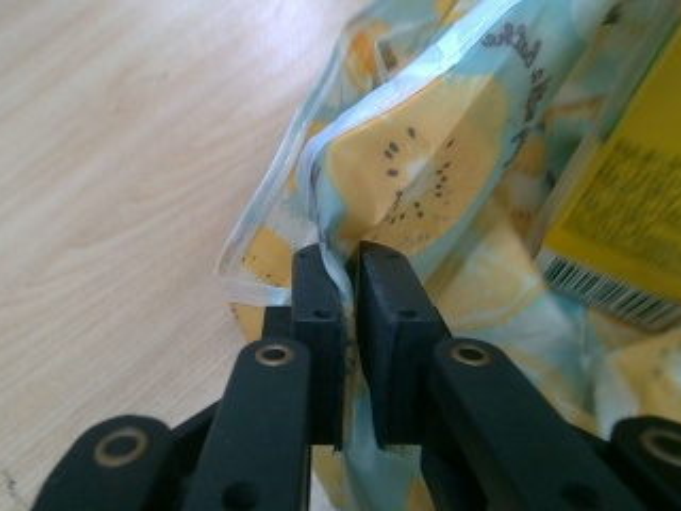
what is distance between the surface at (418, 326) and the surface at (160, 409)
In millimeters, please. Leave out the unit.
111
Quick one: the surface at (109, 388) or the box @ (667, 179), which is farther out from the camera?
surface at (109, 388)
